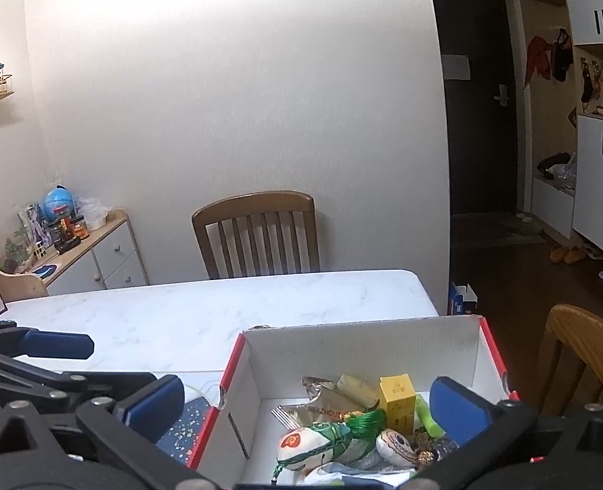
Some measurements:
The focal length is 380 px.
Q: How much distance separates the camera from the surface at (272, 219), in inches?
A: 56.5 in.
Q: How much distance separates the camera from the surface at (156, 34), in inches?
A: 47.9 in.
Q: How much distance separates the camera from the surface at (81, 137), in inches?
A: 53.8 in.
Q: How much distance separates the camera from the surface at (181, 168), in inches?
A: 55.5 in.
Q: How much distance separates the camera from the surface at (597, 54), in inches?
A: 65.0 in.
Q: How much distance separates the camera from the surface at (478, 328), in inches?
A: 15.3 in.
